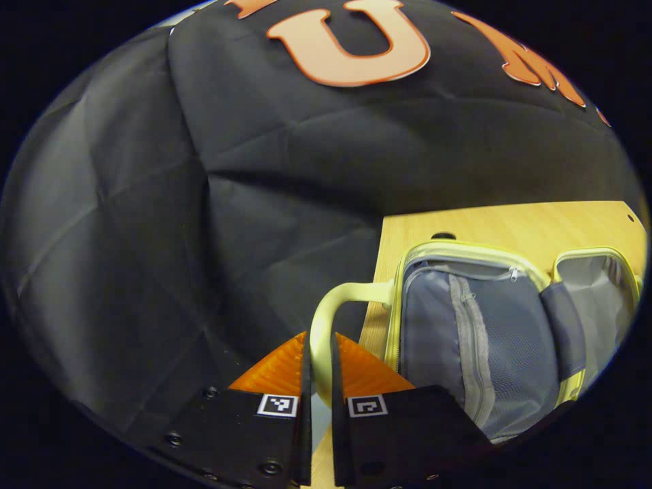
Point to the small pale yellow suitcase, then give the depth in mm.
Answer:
(484, 326), 190 mm

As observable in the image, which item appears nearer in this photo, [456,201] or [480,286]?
[480,286]

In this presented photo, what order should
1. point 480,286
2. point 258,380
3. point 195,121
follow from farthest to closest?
point 195,121 > point 480,286 > point 258,380

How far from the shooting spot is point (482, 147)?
1.188ft

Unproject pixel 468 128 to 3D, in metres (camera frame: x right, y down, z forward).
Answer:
(0.322, -0.298, 0.342)

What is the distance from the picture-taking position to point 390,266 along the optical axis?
0.430m

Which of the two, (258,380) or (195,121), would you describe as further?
(195,121)

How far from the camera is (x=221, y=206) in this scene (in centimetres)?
52.5

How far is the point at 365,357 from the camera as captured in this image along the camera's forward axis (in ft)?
0.353

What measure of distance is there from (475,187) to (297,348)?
1.865 ft

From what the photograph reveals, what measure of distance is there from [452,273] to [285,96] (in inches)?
20.37

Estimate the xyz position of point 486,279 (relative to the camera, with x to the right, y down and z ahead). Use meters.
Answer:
(0.225, 0.054, 0.240)

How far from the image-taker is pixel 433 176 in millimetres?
459

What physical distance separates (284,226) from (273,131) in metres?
0.281

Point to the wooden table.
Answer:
(518, 227)

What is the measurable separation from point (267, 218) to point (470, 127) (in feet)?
1.873

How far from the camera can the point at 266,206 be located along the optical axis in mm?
545

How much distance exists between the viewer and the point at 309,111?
0.400 meters

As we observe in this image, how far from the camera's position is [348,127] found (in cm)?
41.3
